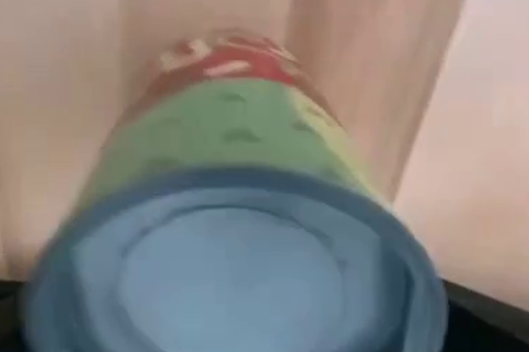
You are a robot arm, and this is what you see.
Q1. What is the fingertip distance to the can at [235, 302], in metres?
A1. 0.03

